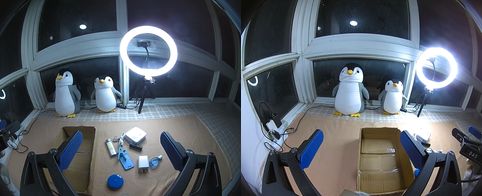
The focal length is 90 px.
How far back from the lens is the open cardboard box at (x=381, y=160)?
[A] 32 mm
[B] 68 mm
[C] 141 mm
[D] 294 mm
[D] 294 mm
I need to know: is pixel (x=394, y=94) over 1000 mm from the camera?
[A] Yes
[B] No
[B] No
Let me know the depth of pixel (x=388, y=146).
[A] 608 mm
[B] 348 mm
[B] 348 mm
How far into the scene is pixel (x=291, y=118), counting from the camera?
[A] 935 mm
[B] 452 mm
[B] 452 mm
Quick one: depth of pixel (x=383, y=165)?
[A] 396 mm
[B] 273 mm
[B] 273 mm
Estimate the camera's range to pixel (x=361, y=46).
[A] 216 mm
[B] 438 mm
[B] 438 mm
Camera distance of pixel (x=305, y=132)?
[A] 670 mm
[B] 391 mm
[B] 391 mm
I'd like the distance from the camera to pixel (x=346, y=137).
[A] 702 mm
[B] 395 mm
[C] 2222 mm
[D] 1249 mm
[B] 395 mm
